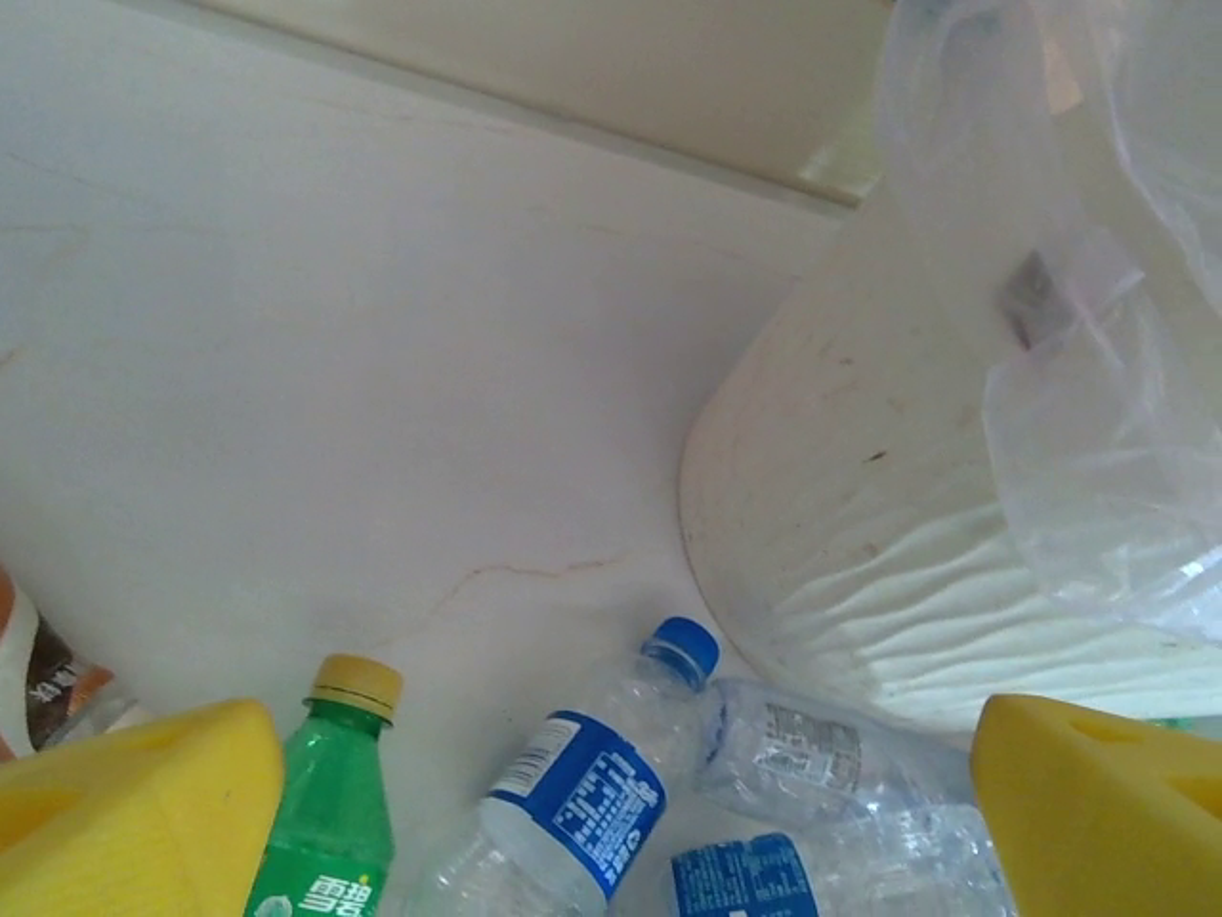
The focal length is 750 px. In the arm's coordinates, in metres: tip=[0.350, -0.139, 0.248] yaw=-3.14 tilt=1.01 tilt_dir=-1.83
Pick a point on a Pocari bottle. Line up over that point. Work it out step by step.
Pocari bottle: pixel (548, 845)
Going straight down, the gripper lands at: (392, 829)
Error right in the picture ~ 0.041 m
Error up in the picture ~ -0.007 m
Picture right, in the arm's axes = (cos(yaw), sin(yaw)) = (cos(-3.14), sin(-3.14)) = (-1.000, -0.002)
Picture up, in the arm's axes = (-sin(yaw), cos(yaw)) = (0.002, -1.000)
Move = error right * picture right + error up * picture up = 0.041 * (-1.000, -0.002) + (-0.007) * (0.002, -1.000) = (-0.041, 0.007) m
New position = tip + move = (0.350, -0.139) + (-0.041, 0.007) = (0.309, -0.132) m
Length of the move = sqrt((-0.041)**2 + 0.007**2) = 0.042 m
Lined up before the move (within 0.02 m)? 0.042 >= 0.02, so no
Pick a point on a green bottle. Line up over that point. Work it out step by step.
Green bottle: pixel (329, 854)
Going straight down, the gripper lands at: (392, 829)
Error right in the picture ~ -0.024 m
Error up in the picture ~ -0.010 m
Picture right, in the arm's axes = (cos(yaw), sin(yaw)) = (cos(-3.14), sin(-3.14)) = (-1.000, -0.002)
Picture up, in the arm's axes = (-sin(yaw), cos(yaw)) = (0.002, -1.000)
Move = error right * picture right + error up * picture up = -0.024 * (-1.000, -0.002) + (-0.010) * (0.002, -1.000) = (0.024, 0.010) m
New position = tip + move = (0.350, -0.139) + (0.024, 0.010) = (0.374, -0.129) m
Length of the move = sqrt(0.024**2 + 0.010**2) = 0.026 m
Lined up before the move (within 0.02 m)? 0.026 >= 0.02, so no
